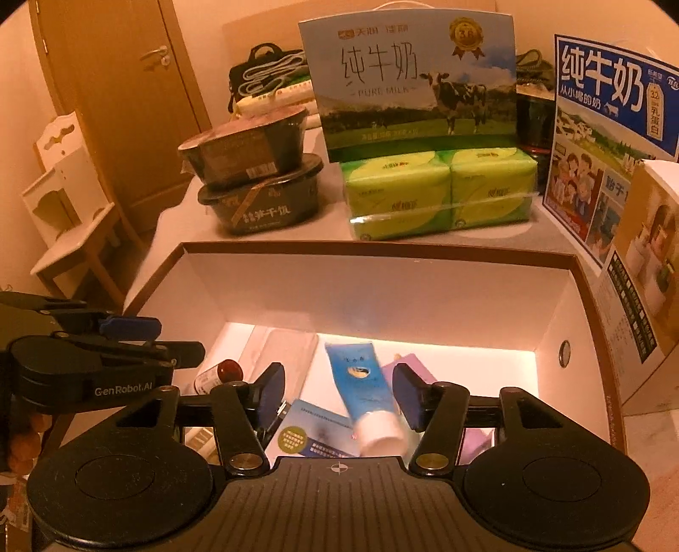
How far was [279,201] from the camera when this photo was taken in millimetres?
453

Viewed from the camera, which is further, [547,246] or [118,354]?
[547,246]

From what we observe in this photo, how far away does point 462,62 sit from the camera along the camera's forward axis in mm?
295

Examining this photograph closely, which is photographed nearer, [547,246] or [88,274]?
[547,246]

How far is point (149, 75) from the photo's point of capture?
1.110m

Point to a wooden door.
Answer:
(123, 98)

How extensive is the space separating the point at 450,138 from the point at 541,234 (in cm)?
18.3

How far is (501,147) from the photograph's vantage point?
37.3 cm

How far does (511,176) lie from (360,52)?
24.3 cm

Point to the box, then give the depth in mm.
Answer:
[382, 293], 253 mm

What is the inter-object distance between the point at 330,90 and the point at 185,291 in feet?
0.944

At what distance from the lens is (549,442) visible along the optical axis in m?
0.055

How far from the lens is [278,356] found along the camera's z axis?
0.311 meters

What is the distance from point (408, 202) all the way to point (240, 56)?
1.336 meters

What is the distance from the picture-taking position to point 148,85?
3.766 feet

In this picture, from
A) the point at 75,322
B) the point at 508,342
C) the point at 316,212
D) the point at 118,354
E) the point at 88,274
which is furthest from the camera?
the point at 88,274

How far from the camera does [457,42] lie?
27.7 cm

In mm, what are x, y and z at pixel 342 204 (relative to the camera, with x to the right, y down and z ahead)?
(6, -148, 510)

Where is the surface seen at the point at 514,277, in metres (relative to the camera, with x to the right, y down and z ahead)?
(0.126, -0.012, 0.205)
